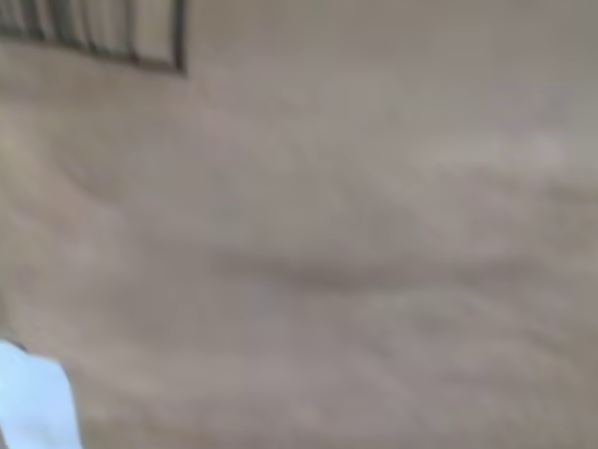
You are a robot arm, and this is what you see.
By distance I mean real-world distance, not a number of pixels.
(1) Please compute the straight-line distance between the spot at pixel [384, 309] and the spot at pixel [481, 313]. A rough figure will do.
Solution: 4 centimeters
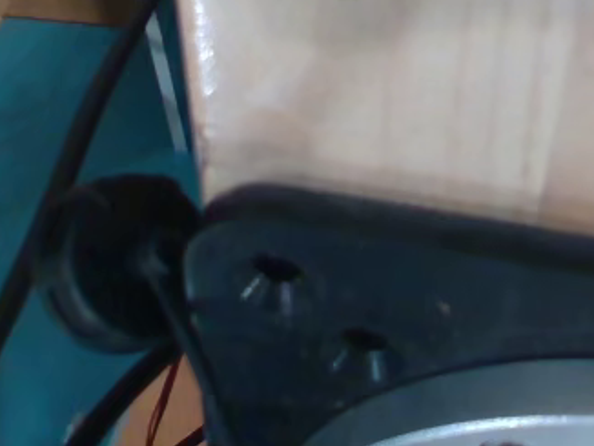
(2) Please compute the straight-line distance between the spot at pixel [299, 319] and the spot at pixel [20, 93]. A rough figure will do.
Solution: 98 centimeters
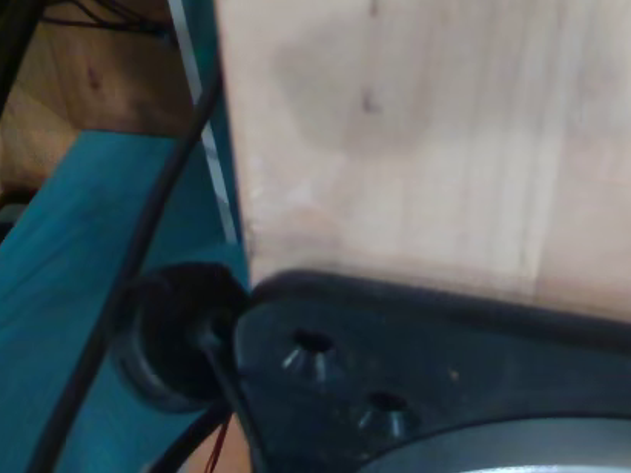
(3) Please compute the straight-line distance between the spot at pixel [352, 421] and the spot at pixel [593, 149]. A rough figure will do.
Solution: 6 centimeters
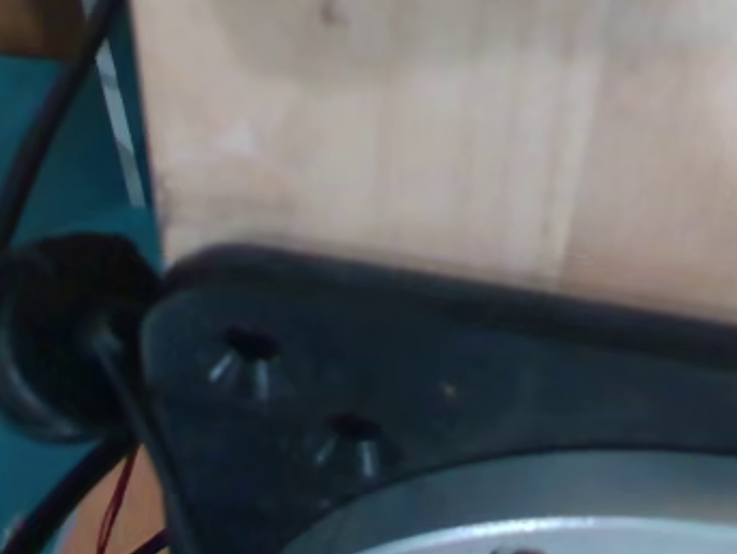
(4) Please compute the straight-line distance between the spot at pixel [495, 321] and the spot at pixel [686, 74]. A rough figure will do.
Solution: 3 centimeters
